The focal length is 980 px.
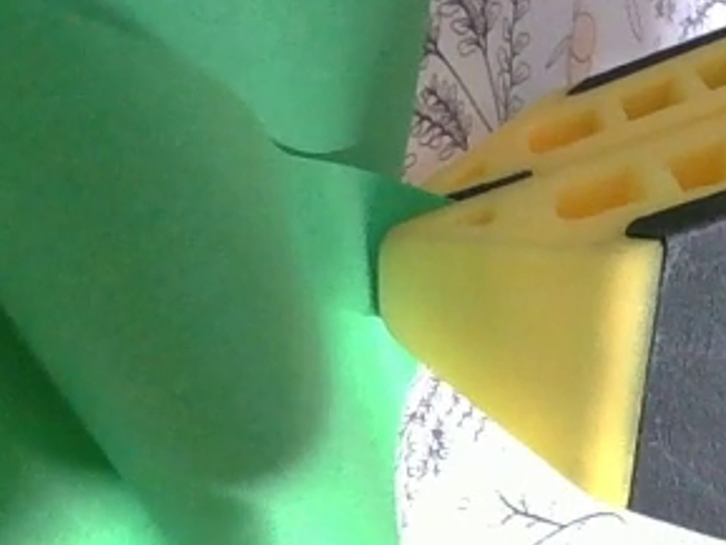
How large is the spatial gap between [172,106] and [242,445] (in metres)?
0.04

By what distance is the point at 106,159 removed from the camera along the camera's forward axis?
9.1cm

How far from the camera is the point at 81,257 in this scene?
0.302ft

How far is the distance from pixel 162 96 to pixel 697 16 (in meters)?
0.16

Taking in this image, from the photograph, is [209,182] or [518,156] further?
[518,156]

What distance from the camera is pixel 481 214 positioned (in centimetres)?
11.7

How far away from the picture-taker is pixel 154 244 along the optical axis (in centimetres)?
9.6

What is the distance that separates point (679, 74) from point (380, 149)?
41mm

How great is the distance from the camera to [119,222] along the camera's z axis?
9.3cm

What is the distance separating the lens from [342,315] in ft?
0.41

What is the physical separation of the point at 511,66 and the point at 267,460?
0.08 metres

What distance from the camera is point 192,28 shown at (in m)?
0.10

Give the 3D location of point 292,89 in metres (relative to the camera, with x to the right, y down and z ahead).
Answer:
(-0.008, -0.021, 0.115)

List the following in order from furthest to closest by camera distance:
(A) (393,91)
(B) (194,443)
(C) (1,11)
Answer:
1. (A) (393,91)
2. (B) (194,443)
3. (C) (1,11)

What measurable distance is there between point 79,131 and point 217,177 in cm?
1.5

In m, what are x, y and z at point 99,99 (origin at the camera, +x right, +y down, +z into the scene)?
(-0.023, -0.015, 0.089)

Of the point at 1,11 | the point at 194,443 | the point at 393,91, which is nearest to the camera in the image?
the point at 1,11

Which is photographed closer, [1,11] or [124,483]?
[1,11]

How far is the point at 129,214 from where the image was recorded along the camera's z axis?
3.68 inches

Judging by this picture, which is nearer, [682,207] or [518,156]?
[682,207]

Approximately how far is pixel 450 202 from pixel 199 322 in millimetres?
37

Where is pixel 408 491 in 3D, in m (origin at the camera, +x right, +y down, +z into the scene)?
(0.007, 0.035, 0.157)

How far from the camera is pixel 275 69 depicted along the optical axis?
113 millimetres
